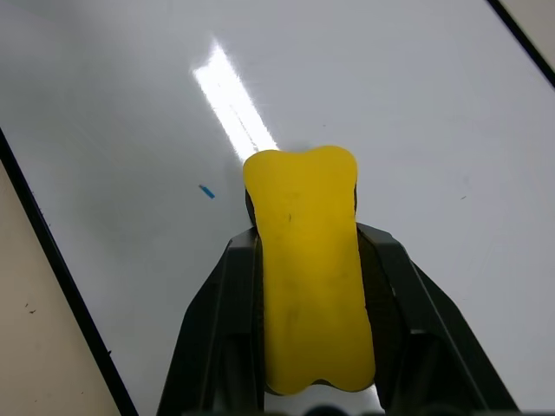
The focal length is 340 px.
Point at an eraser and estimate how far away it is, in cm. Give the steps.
Position in the image: (307, 269)
Endpoints: (298, 152), (319, 380)
Size in the image = sqrt((319 - 298)**2 + (380 - 152)**2) = 229 px
Actual size ~ 5.8 cm
Distance from the camera = focal length * actual size / size in the image = 340 * 5.8 / 229 = 8.6 cm
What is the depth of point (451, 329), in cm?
6.3
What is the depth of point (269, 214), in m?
0.090
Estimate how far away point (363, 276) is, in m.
0.081
